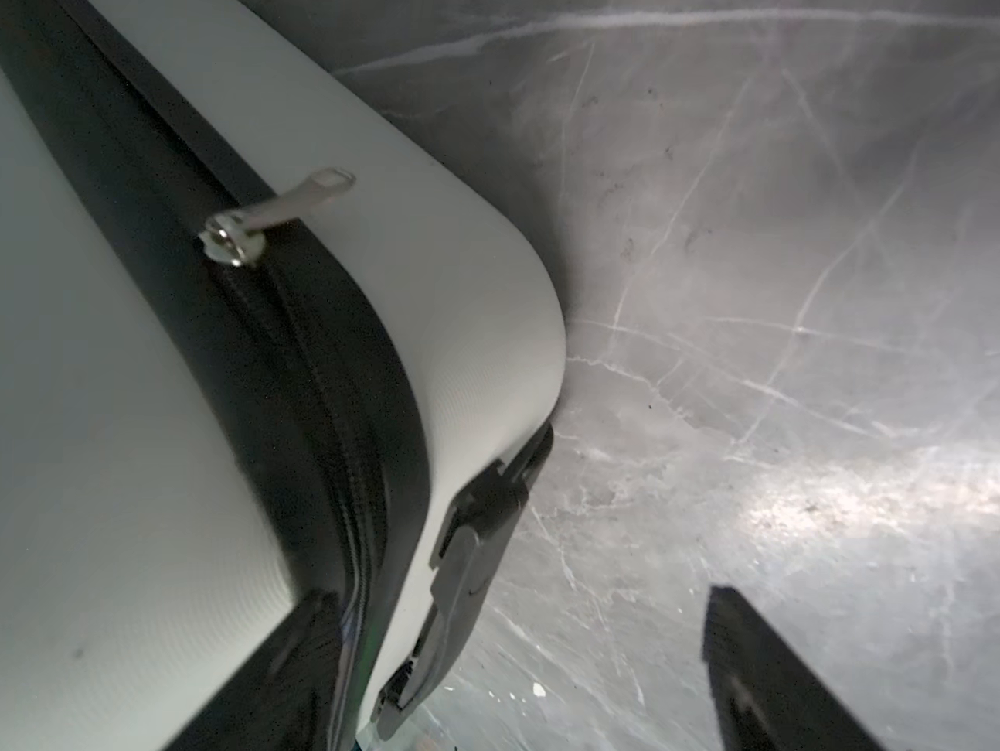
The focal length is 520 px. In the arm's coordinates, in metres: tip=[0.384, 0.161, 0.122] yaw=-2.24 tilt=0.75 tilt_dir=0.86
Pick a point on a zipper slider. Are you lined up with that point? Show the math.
Zipper slider: at (233, 238)
Spot straight below the gripper: (735, 378)
Error right in the image ≈ -0.073 m
Error up in the image ≈ 0.053 m
Image right, in the arm's axes = (cos(yaw), sin(yaw)) = (cos(-2.24), sin(-2.24)) = (-0.620, -0.784)
Image up, in the arm's axes = (-sin(yaw), cos(yaw)) = (0.784, -0.620)
Move = error right * image right + error up * image up = -0.073 * (-0.620, -0.784) + 0.053 * (0.784, -0.620) = (0.087, 0.024) m
New position = tip + move = (0.384, 0.161) + (0.087, 0.024) = (0.471, 0.185) m
Distance to move = sqrt(0.087^2 + 0.024^2) = 0.090 m
Lined up (within 0.02 m)? 0.090 >= 0.02, so no
